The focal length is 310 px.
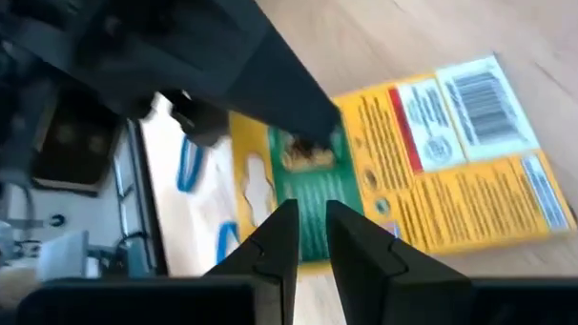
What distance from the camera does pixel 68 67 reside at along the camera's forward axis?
86 mm

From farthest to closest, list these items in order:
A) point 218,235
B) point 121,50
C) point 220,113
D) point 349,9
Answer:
point 218,235 > point 349,9 > point 220,113 > point 121,50

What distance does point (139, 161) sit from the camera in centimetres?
32.9

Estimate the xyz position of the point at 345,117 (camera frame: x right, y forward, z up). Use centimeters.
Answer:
(2.4, 13.0, 1.9)

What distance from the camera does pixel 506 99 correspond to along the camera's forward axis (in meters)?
0.124

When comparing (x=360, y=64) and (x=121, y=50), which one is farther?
(x=360, y=64)

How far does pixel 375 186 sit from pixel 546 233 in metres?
0.060

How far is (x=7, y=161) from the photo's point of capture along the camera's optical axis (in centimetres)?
11.2

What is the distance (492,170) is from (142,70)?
0.128 meters

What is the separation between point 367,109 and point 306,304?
4.30 inches

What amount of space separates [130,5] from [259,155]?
0.070 m

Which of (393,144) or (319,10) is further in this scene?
(319,10)

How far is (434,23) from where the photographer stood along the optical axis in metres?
0.154

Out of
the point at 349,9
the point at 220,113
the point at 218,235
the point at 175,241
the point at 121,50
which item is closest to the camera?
the point at 121,50

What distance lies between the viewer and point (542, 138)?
11.8cm

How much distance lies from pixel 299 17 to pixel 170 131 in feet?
0.546

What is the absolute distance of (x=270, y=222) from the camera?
0.276 ft

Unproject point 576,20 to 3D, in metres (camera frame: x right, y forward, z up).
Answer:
(0.110, 0.118, 0.054)

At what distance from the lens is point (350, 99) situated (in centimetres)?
13.1

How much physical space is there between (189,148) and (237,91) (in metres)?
0.191

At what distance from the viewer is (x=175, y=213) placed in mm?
268

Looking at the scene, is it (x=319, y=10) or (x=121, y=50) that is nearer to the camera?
(x=121, y=50)

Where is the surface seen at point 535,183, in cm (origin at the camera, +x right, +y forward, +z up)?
(9.0, 11.3, -0.8)
